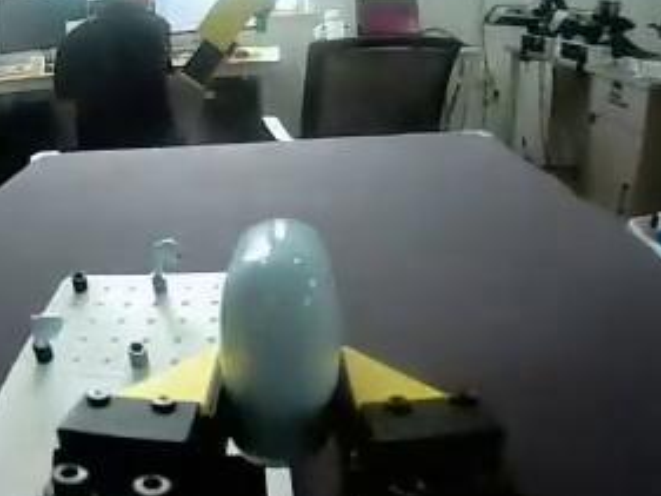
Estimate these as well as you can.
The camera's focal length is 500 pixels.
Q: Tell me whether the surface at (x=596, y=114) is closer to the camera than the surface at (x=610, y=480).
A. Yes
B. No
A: B
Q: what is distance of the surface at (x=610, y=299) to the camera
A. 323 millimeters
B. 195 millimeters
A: A
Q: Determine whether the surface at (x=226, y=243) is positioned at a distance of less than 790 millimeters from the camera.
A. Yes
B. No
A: A
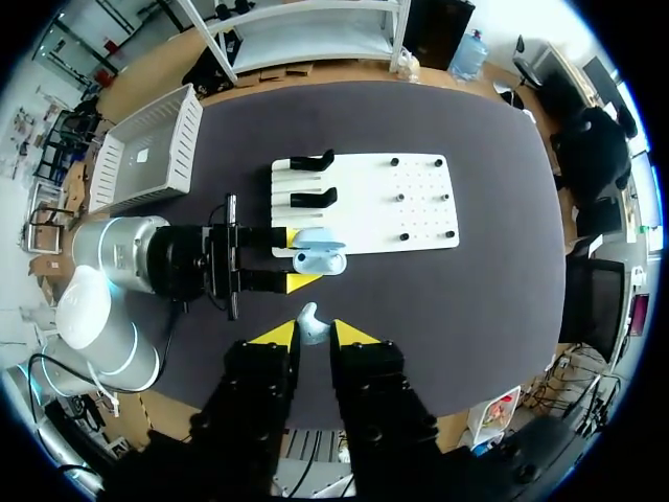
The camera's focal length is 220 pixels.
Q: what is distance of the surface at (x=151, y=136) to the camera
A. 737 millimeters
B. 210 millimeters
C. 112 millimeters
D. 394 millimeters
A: D
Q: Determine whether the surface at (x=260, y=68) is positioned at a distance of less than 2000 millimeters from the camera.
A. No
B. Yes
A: B
